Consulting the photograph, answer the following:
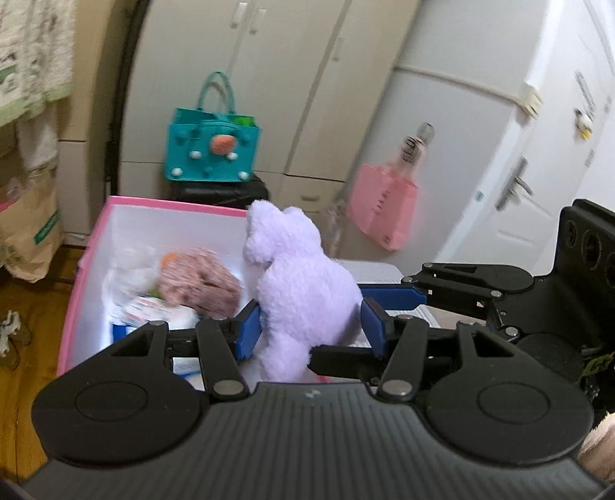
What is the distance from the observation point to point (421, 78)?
3.379 ft

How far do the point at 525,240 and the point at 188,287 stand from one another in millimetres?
1474

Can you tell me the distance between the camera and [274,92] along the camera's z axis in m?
0.987

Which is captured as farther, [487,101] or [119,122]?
[119,122]

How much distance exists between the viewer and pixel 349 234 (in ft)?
4.549

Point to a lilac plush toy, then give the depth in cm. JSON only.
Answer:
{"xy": [303, 284], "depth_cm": 12.7}

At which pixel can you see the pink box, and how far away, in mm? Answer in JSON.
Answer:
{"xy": [88, 269], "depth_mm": 199}

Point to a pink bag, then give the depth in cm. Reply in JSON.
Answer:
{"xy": [381, 207], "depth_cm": 112.0}

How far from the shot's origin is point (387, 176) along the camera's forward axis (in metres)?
1.108

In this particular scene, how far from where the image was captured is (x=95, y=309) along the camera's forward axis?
220 mm

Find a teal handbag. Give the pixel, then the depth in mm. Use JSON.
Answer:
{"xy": [211, 154], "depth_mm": 841}

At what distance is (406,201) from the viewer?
100.6 centimetres

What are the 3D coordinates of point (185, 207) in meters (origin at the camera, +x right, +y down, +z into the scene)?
(-0.155, -0.039, 0.335)

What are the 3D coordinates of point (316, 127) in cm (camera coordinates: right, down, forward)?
(3.3, -47.9, 116.9)

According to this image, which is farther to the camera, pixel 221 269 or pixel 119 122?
pixel 119 122

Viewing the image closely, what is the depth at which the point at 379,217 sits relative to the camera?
3.686ft

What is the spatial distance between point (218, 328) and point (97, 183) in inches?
52.48

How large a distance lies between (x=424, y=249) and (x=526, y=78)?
73.1cm

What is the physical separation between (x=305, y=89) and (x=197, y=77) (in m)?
0.430

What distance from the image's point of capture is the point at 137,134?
835 mm

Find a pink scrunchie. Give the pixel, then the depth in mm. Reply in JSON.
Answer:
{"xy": [203, 281], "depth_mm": 298}

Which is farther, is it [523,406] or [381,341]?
[381,341]
